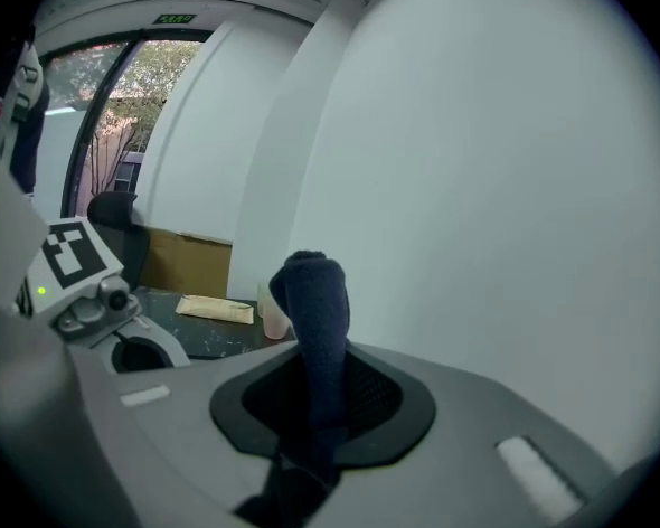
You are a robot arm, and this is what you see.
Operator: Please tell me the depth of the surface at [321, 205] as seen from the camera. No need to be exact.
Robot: 41 centimetres
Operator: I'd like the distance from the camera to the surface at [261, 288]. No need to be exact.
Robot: 45 centimetres
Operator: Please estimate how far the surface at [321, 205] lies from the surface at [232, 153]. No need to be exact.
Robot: 66 centimetres
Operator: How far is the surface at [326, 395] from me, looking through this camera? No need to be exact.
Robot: 9 centimetres
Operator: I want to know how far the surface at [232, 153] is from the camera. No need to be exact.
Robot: 67 centimetres
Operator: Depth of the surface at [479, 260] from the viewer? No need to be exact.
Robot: 12 centimetres
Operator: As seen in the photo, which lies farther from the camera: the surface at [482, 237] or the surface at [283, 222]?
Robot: the surface at [283, 222]
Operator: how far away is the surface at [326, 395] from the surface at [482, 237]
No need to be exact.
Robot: 17 centimetres
